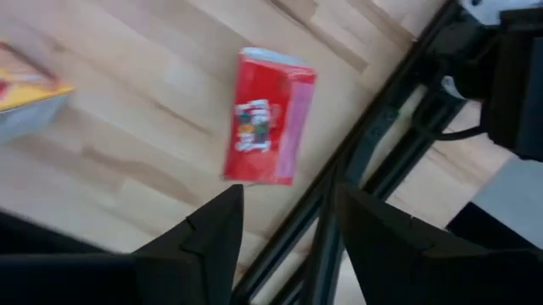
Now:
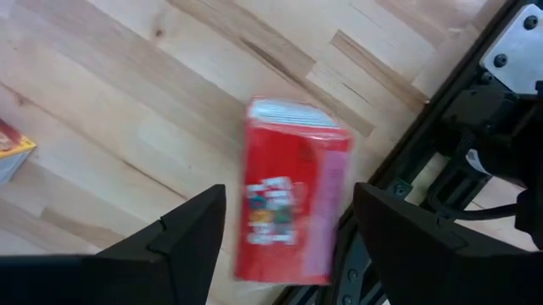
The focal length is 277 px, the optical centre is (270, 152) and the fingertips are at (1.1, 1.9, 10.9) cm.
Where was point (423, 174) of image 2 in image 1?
[408, 104]
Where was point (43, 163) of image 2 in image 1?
[81, 105]
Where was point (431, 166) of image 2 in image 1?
[414, 97]
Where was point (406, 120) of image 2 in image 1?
[396, 57]
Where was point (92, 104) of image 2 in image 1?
[122, 49]
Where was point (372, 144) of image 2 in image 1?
[366, 79]
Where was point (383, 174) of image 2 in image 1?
[375, 107]
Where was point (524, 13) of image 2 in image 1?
out of view
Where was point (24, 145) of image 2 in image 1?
[64, 88]
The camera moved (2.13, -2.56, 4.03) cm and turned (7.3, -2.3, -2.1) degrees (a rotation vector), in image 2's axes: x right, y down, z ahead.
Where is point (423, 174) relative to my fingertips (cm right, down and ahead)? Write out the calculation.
Match in image 1: (408, 104)
Lens distortion: small
With the camera's turn undone = (408, 104) rotated by (-7.3, 2.3, 2.1) degrees = (421, 144)
Shift in y = 144 − 174 = -30 px
Pixels from centre = 144 − 152 = -8 px
Depth = (focal length × move down − pixels from centre × move ahead) ÷ shift = (277 × (-2.56) − (-8) × 4.03) ÷ (-30) = (-709.12 − (-32.24)) ÷ (-30) = -676.88 ÷ (-30) = 22.6 cm
Right of the camera ≈ 12.7 cm
Down from the camera ≈ 1.9 cm
From the fingertips = (right, down, depth) − fingertips = (12.7, 1.9, 22.6) − (1.1, 1.9, 10.9) = (11.6, 0.0, 11.7) cm
Between the fingers? no
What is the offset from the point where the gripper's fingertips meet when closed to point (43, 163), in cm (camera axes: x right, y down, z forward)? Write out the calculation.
Match in image 1: (81, 105)
Lens distortion: small
With the camera's turn undone = (81, 105) rotated by (-7.3, 2.3, 2.1) degrees = (101, 135)
Shift in x = 101 − 43 = 58 px
Pixels from centre = 101 − 270 = -169 px
Depth = (focal length × move right − pixels from centre × move ahead) ÷ shift = (277 × 2.13 − (-169) × 4.03) ÷ 58 = (590.01 − (-681.07)) ÷ 58 = 1271.08 ÷ 58 = 21.9 cm
Right of the camera ≈ -18.2 cm
Down from the camera ≈ 0.9 cm
From the fingertips = (right, down, depth) − fingertips = (-18.2, 0.9, 21.9) − (1.1, 1.9, 10.9) = (-19.3, -1.0, 11.0) cm
Between the fingers? no
